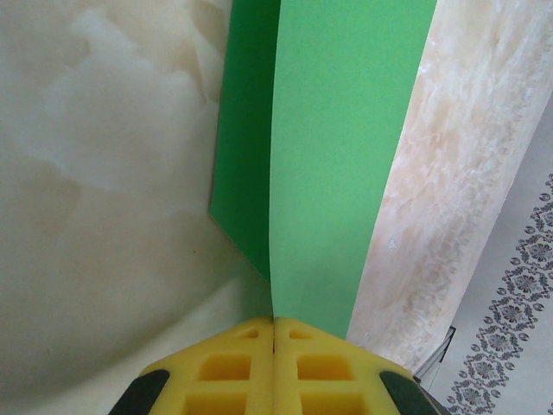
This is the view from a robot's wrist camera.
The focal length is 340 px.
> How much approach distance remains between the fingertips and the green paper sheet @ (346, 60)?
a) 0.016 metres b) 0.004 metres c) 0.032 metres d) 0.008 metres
c
